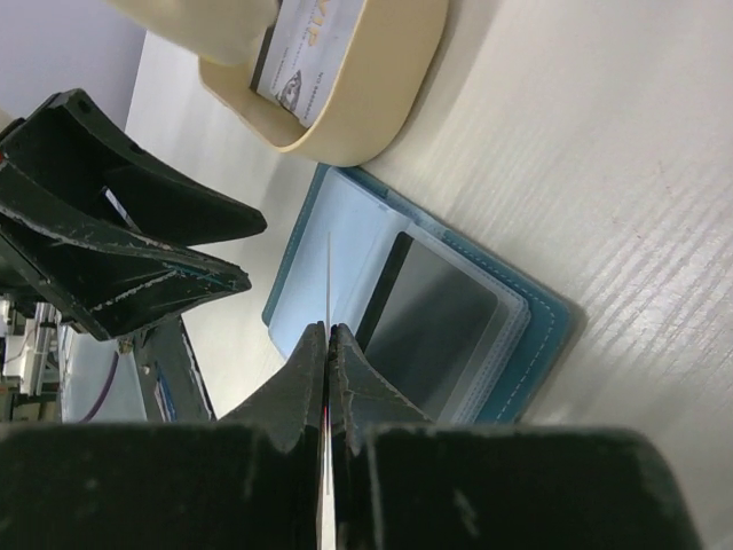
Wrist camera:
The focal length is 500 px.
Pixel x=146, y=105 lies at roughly 61.4 centimeters from the camera.
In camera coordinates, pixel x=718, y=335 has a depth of 12.0 centimeters.
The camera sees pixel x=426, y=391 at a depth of 17.6 centimeters.
